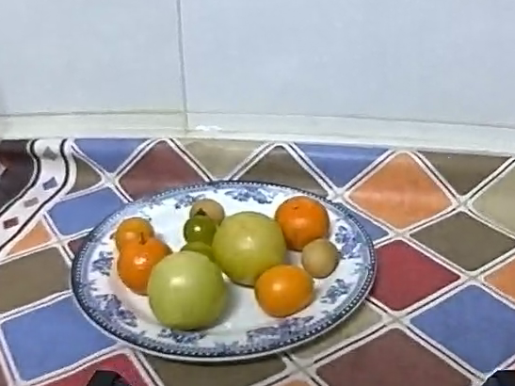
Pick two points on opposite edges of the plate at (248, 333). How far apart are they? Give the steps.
Physical span ≈ 21.7 cm
Edges: (72, 271), (375, 271)
Span in pixels = 375 − 72 = 303 px
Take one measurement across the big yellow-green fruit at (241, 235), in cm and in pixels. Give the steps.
Physical span ≈ 4.4 cm
Edges: (228, 217), (266, 269)
Span in pixels = √((266 − 228)² + (269 − 217)²) = 64 px
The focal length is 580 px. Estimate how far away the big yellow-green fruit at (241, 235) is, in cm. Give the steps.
Distance from the camera = focal length × physical span / span in pixels = 580 × 4.4 / 64 = 39.9 cm
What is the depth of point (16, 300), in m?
0.382
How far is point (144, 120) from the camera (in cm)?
54.5
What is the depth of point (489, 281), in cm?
41.1
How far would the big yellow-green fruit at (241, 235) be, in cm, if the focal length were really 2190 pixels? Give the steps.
Distance from the camera = focal length × physical span / span in pixels = 2190 × 4.4 / 64 = 150.6 cm
